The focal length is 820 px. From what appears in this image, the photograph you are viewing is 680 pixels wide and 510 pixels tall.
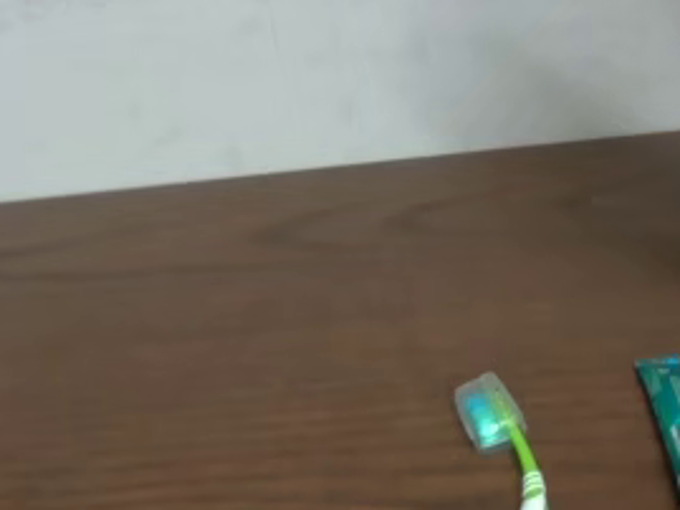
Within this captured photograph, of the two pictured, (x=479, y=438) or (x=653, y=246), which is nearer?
(x=479, y=438)

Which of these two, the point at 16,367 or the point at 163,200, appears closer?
the point at 16,367

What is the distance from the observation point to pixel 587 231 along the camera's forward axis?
506 millimetres

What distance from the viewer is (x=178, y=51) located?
1.951 feet

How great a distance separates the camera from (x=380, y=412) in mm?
382

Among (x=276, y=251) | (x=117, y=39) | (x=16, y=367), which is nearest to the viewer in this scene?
(x=16, y=367)

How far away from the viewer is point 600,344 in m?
0.404

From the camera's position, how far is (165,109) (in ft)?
2.018

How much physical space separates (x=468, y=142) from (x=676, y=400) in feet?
1.093

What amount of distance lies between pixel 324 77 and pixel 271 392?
280 millimetres

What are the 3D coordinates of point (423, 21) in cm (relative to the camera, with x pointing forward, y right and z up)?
(58.6, 6.1, 16.7)

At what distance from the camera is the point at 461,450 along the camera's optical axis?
0.353 m

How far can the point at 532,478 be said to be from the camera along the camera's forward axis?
323mm

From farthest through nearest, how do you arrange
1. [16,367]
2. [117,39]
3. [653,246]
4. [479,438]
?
1. [117,39]
2. [653,246]
3. [16,367]
4. [479,438]

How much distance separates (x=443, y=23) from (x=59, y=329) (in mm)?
328

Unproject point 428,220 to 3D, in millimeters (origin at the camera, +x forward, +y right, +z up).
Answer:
(541, 60, 22)

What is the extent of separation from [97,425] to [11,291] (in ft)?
0.526

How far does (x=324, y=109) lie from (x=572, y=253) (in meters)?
0.227

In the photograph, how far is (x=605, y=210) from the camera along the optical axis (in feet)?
1.728

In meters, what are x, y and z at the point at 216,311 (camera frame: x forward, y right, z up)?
(0.475, -0.068, -0.032)

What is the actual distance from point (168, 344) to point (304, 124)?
0.232 meters

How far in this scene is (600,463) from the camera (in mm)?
333

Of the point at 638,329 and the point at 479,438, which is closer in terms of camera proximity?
the point at 479,438
